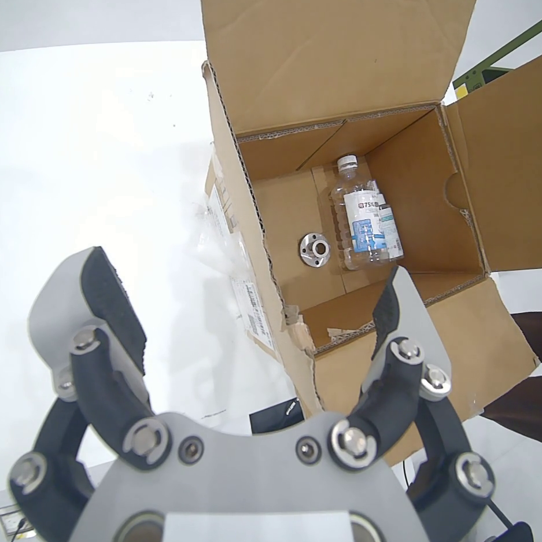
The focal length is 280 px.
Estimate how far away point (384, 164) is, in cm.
45.9
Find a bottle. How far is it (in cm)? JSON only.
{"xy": [362, 218], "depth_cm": 41.4}
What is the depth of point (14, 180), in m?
0.36
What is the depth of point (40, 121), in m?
0.37
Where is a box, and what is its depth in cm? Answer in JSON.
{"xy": [334, 52], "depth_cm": 25.3}
